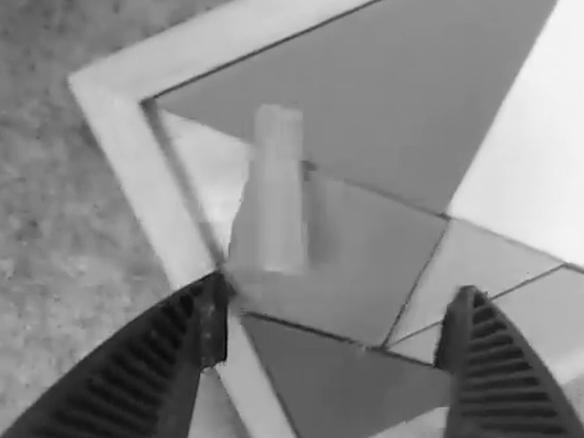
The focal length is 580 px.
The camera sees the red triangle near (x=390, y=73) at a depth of 4.8 in.
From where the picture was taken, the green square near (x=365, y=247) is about 5.3 in away.
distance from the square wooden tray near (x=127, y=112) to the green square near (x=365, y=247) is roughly 2.4 in
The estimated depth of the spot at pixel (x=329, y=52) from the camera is 4.7 in.
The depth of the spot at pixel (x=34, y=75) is 4.6 in.
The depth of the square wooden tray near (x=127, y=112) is 4.6 in.
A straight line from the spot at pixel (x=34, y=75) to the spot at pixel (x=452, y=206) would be 3.8 in long.
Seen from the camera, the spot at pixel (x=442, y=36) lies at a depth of 4.8 in.
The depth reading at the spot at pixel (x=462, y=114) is 5.1 in.
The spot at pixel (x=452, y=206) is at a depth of 5.3 in.
